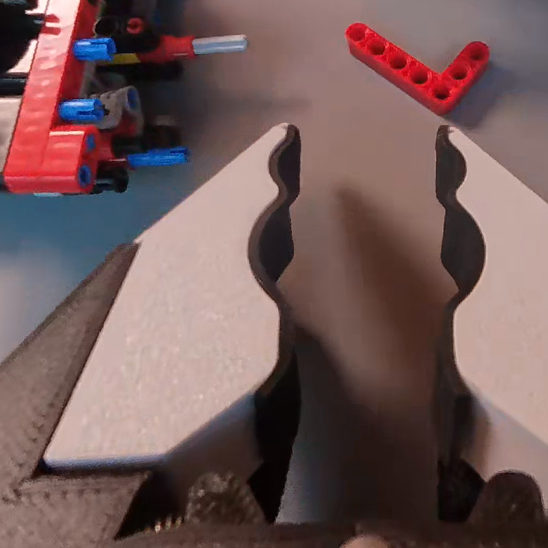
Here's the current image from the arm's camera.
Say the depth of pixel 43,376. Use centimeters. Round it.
8 cm

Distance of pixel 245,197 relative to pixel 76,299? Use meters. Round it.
0.03 m

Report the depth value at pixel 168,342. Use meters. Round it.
0.08 m

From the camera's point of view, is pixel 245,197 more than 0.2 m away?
no

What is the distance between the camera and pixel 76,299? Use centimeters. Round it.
9 cm

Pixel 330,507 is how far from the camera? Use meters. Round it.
0.14 m

